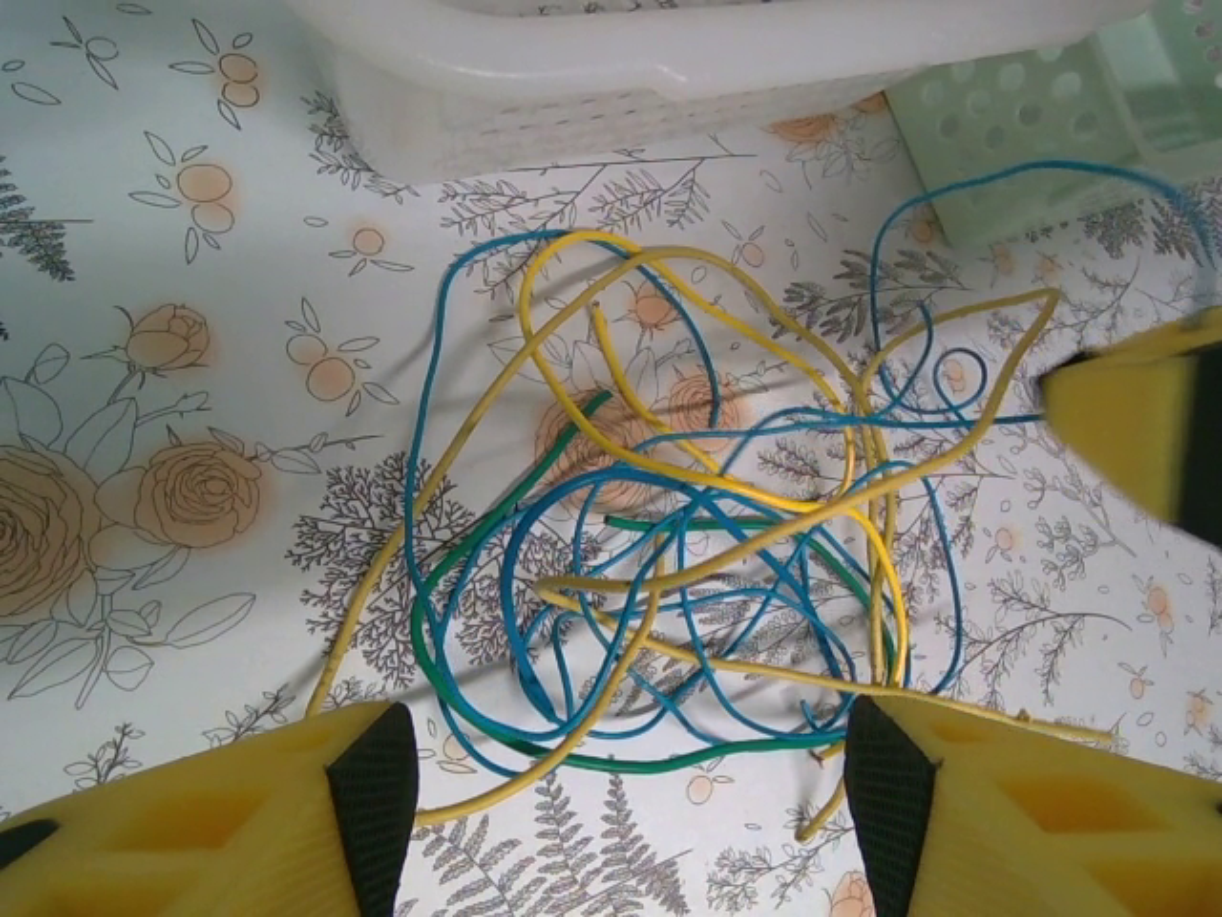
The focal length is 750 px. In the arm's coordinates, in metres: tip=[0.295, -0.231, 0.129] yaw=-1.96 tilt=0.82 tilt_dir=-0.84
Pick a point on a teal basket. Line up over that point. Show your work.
Teal basket: pixel (1093, 119)
Going straight down, the gripper lands at: (452, 698)
Offset right in the image ≈ 0.185 m
Offset up in the image ≈ 0.178 m
Image right, in the arm's axes = (cos(yaw), sin(yaw)) = (cos(-1.96), sin(-1.96)) = (-0.379, -0.925)
Image up, in the arm's axes = (-sin(yaw), cos(yaw)) = (0.925, -0.379)
Move = offset right × image right + offset up × image up = 0.185 × (-0.379, -0.925) + 0.178 × (0.925, -0.379) = (0.095, -0.239) m
Target = tip + move = (0.295, -0.231) + (0.095, -0.239) = (0.390, -0.470) m
Length of the move = √(0.095² + (-0.239)²) = 0.257 m
Already lined up (within 0.02 m)? 0.257 ≥ 0.02, so no
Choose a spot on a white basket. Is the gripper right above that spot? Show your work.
White basket: pixel (461, 86)
Going straight down, the gripper lands at: (452, 698)
Offset right in the image ≈ -0.024 m
Offset up in the image ≈ 0.095 m
Image right, in the arm's axes = (cos(yaw), sin(yaw)) = (cos(-1.96), sin(-1.96)) = (-0.379, -0.925)
Image up, in the arm's axes = (-sin(yaw), cos(yaw)) = (0.925, -0.379)
Move = offset right × image right + offset up × image up = -0.024 × (-0.379, -0.925) + 0.095 × (0.925, -0.379) = (0.097, -0.014) m
Target = tip + move = (0.295, -0.231) + (0.097, -0.014) = (0.392, -0.245) m
Length of the move = √(0.097² + (-0.014)²) = 0.098 m
Lined up (within 0.02 m)? 0.098 ≥ 0.02, so no
